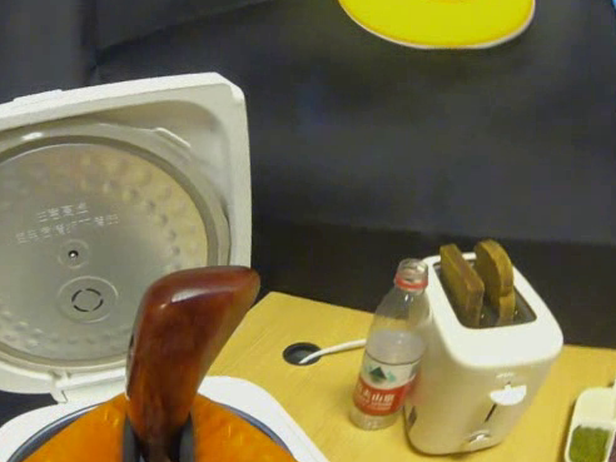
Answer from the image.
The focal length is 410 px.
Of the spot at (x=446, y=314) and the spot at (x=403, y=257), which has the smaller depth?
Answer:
It looks like the spot at (x=446, y=314) is nearer.
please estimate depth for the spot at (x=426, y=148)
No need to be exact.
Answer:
0.53 metres.
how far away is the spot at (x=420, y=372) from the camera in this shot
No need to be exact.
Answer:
Somewhere near 0.41 metres.
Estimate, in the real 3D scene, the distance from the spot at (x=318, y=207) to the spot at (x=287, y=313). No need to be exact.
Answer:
Around 0.22 metres.
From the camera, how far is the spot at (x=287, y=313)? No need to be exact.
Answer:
The camera is 0.69 metres from the spot at (x=287, y=313).
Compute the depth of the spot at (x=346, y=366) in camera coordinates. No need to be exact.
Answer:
Somewhere near 0.55 metres.
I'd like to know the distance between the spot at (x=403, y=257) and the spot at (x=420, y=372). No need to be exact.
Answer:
That's roughly 0.23 metres.
